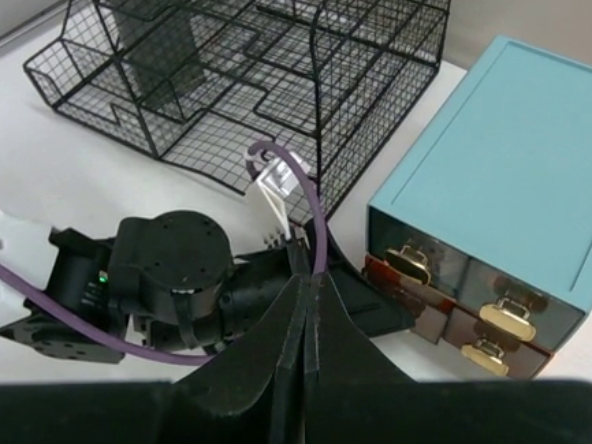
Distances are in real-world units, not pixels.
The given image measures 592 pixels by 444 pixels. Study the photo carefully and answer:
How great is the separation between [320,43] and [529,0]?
0.28 m

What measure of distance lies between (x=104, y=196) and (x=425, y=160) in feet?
1.21

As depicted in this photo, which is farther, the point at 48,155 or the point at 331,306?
the point at 48,155

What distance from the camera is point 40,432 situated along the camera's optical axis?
3.3 centimetres

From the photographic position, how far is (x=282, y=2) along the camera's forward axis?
2.477ft

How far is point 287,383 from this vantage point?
0.08m

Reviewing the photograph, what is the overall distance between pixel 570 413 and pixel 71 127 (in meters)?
0.71

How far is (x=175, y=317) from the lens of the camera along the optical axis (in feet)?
1.13

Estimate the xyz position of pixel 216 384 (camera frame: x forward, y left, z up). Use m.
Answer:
(0.077, 0.011, -0.023)

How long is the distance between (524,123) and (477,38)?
0.28 m

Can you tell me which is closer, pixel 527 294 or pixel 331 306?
pixel 331 306

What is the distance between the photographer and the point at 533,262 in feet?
1.14

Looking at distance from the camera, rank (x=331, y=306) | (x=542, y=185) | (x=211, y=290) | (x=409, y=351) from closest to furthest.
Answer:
(x=331, y=306) < (x=211, y=290) < (x=542, y=185) < (x=409, y=351)

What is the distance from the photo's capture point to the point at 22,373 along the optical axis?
494 mm

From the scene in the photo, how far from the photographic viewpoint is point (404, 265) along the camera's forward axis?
1.304 ft

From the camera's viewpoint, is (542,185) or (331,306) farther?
(542,185)

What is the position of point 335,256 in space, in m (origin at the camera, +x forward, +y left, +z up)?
(0.419, -0.031, -0.026)

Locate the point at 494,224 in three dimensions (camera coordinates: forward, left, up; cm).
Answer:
(36.7, -13.8, -0.2)

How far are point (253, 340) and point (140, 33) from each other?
56.8cm

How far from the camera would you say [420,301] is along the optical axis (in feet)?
1.45

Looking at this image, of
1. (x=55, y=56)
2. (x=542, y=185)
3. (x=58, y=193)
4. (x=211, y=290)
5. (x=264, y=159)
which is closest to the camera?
(x=211, y=290)

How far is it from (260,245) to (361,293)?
15.7cm

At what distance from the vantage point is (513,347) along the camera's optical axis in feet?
1.32
